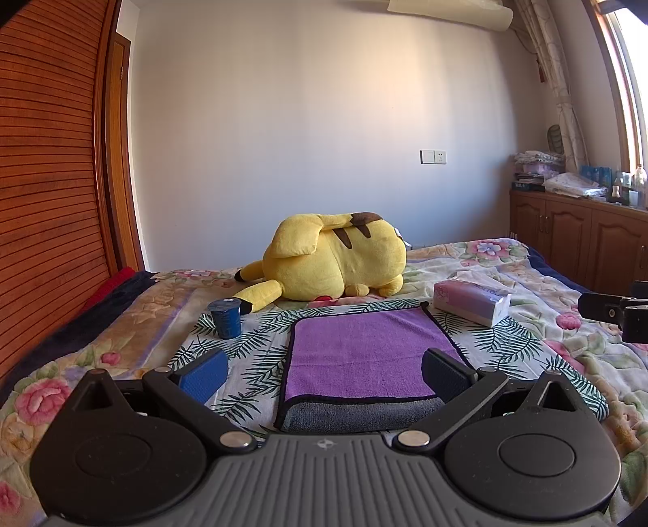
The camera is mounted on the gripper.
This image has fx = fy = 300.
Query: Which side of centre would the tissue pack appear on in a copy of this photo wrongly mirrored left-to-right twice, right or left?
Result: Right.
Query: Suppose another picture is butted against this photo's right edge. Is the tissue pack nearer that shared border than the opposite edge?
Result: Yes.
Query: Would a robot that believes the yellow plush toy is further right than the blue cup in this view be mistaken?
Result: No.
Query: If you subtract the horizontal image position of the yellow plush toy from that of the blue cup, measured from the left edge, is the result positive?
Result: No.
